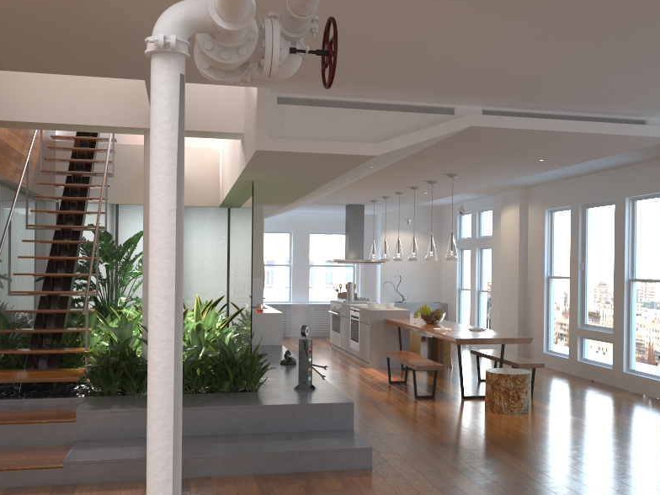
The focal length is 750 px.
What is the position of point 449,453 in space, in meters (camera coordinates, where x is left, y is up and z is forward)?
(-0.94, -1.61, 5.76)

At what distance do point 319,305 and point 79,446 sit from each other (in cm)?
1024

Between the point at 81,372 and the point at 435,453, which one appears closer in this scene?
the point at 435,453

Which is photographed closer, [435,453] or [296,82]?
[296,82]

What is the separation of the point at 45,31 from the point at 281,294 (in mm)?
11476

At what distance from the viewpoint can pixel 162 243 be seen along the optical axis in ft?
7.67

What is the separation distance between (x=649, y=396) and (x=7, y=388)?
6.74 metres

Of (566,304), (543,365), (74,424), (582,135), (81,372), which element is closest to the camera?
(74,424)

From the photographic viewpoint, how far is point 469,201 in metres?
14.0

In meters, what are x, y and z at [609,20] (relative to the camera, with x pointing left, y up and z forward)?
(-1.40, 1.14, 3.74)

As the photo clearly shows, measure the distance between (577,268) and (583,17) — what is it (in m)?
6.85

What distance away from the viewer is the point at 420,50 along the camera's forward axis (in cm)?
434

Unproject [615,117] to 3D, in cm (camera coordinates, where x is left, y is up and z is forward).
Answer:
(-232, 106, 601)

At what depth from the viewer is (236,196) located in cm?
893

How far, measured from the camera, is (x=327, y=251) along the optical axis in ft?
51.3

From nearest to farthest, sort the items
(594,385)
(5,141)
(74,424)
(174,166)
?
(174,166), (74,424), (5,141), (594,385)

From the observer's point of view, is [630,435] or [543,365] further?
[543,365]

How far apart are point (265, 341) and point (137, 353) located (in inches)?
126

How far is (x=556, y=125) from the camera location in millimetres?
5762

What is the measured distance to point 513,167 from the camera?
312 inches

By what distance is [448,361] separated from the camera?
10608 millimetres

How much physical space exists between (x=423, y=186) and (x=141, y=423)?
5.47 meters

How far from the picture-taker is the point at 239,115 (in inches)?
252
